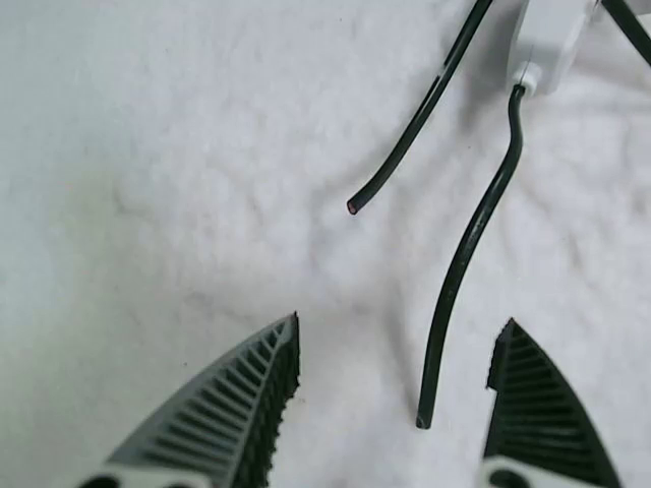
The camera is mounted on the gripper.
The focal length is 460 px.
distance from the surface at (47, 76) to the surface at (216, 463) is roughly 17.2 centimeters
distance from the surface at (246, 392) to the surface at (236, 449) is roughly 1.4 centimeters
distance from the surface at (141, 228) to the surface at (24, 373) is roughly 6.8 centimeters
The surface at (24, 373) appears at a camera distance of 17.0 centimeters.
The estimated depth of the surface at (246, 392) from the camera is 9.5 centimeters.
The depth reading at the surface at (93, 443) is 16.3 centimeters.
